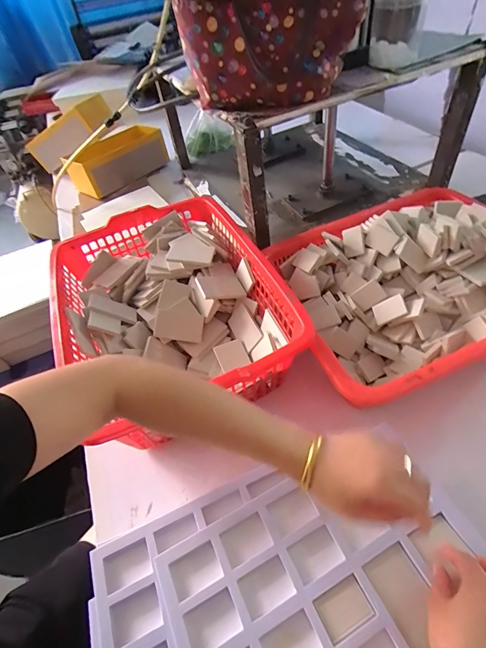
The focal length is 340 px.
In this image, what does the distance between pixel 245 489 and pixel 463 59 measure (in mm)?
796

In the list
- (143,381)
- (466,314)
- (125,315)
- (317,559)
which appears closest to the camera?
(143,381)

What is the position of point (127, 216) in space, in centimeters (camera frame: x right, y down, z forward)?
(-24.6, -23.0, 72.2)

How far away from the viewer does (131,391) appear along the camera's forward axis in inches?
13.18

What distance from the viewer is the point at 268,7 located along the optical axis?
44.5cm

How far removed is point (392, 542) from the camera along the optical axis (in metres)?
0.403

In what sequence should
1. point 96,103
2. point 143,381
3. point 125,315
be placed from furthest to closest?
point 96,103 > point 125,315 > point 143,381

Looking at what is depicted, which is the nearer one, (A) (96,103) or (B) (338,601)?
(B) (338,601)

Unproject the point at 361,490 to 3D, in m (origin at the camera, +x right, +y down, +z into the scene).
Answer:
(0.110, 0.154, 0.320)

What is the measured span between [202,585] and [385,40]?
858 mm

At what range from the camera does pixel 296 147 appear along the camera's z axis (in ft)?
3.302

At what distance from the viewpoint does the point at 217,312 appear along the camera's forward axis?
0.690 meters

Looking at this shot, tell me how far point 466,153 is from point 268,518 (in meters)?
1.153

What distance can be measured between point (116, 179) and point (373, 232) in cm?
88.4

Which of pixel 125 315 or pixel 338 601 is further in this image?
pixel 125 315

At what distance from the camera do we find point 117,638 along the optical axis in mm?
383

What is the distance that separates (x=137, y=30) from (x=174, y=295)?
2.184 m

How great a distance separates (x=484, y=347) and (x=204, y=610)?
47.4 centimetres

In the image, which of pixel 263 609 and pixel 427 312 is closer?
pixel 263 609

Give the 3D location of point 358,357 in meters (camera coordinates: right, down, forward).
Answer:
(0.201, 0.058, 0.596)

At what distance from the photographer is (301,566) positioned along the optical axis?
0.396m

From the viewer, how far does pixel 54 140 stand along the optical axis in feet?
3.815

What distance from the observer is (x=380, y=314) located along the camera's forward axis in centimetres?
59.5
